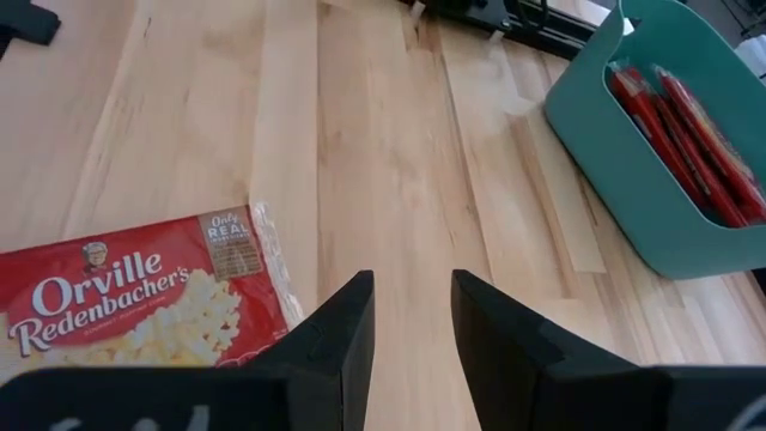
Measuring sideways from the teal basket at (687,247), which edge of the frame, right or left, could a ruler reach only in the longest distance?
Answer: left
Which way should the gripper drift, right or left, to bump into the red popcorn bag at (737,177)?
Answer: right
